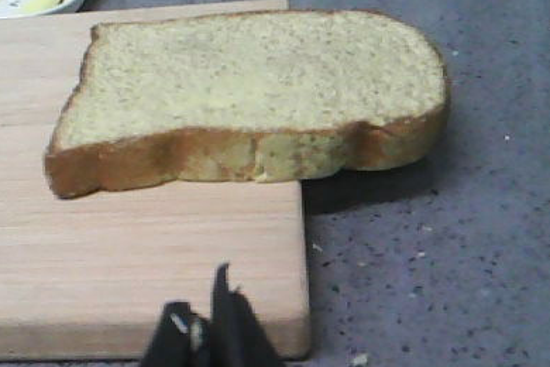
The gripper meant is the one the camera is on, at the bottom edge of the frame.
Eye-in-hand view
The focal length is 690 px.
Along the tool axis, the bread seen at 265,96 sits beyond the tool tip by 14 cm.
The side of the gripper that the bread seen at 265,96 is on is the right.
